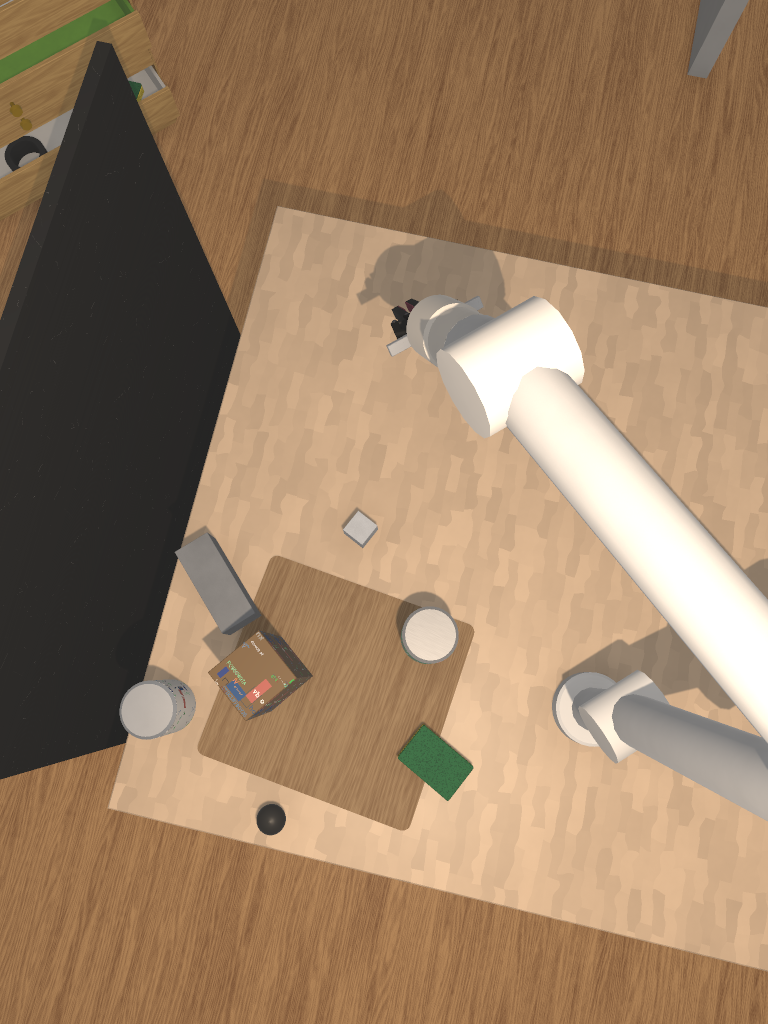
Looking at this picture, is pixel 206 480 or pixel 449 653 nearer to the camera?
pixel 449 653

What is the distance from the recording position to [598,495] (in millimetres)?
530

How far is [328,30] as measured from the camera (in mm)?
2268

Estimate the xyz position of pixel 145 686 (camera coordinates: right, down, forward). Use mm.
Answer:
(-308, 225, 1015)

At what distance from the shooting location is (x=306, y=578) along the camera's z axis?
45.20 inches

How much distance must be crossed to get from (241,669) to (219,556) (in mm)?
222

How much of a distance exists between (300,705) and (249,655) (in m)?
0.219

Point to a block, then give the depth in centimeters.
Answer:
(218,584), 108.9 centimeters

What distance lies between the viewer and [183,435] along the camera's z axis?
5.346 ft

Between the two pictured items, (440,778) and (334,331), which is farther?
(334,331)

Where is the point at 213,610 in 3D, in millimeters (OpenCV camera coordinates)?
(-234, 135, 1082)

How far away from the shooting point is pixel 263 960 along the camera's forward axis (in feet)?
5.887

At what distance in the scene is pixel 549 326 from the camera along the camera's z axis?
0.563 m

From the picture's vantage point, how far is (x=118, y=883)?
182.8cm

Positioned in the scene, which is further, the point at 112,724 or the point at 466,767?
the point at 112,724

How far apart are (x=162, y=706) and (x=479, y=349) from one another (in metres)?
0.677

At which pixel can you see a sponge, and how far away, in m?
(435, 762), 1.073 m

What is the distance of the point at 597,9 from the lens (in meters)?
2.277

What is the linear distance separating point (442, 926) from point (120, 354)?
1436mm
